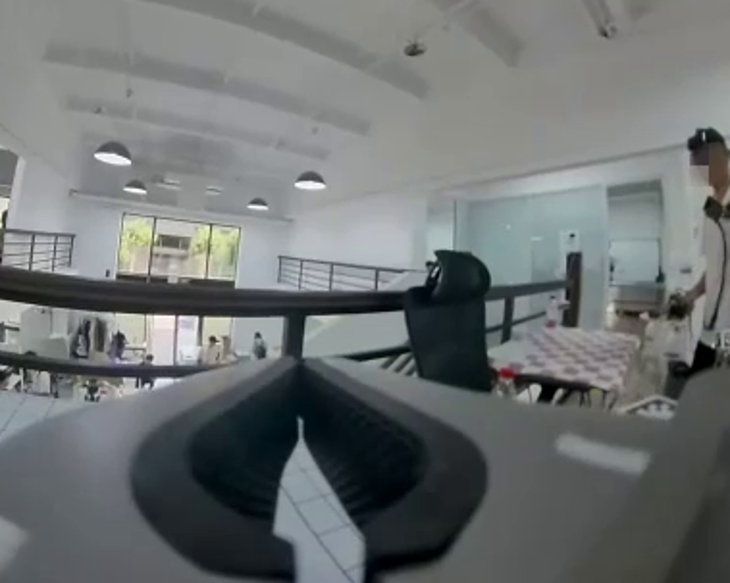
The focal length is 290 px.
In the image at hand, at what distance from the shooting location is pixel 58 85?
2.080 metres

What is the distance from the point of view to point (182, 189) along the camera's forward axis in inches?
198.95

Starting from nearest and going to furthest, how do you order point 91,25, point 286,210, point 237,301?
point 237,301 < point 91,25 < point 286,210

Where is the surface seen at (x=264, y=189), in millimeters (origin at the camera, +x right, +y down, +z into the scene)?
(-2289, -2344, 6157)

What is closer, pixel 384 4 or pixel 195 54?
pixel 384 4

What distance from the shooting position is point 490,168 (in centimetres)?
337.1

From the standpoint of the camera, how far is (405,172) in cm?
434.1

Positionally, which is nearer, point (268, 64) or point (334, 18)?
point (334, 18)

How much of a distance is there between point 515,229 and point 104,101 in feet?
24.854

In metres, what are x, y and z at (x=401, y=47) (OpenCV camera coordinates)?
(0.607, -2.829, 2.738)

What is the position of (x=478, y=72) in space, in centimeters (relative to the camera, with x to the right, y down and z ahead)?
(169.9, -277.7, 319.5)

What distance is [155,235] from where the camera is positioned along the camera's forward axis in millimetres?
5330

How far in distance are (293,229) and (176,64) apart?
177.17 inches

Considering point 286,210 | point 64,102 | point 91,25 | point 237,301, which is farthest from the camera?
point 286,210

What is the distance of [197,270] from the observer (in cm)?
590.2

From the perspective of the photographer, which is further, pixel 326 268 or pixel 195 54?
pixel 326 268

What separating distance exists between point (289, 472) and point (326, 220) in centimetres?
596.4

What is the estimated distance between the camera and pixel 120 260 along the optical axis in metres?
4.990

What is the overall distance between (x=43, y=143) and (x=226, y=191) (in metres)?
3.964

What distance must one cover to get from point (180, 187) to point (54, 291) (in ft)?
19.707

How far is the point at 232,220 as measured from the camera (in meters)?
5.923

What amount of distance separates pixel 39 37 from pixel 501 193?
7722mm

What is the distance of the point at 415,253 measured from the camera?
15.554 ft
